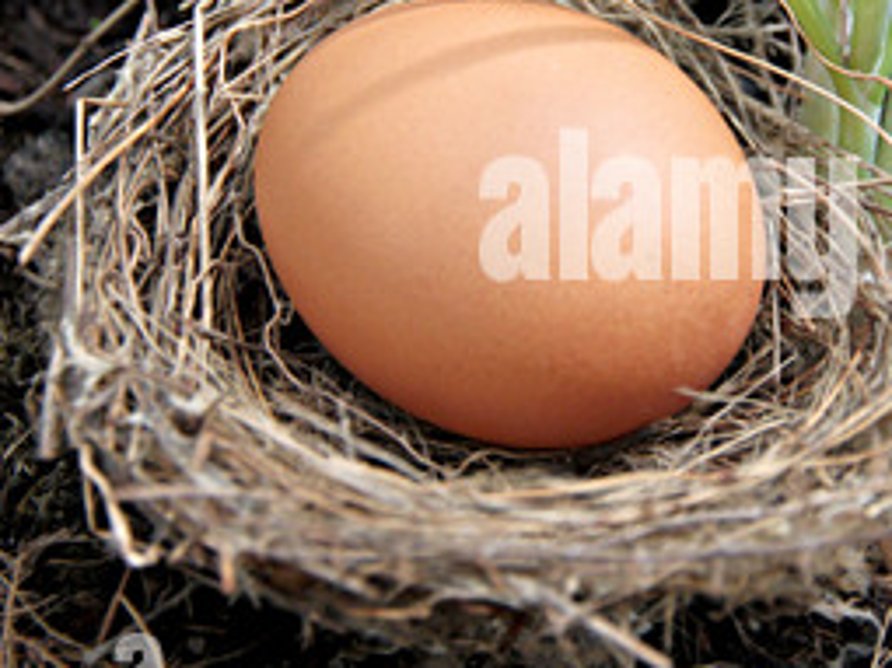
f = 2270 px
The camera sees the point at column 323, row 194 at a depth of 25 cm.
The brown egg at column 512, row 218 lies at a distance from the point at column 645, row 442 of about 4 cm.
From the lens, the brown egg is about 25 cm away.
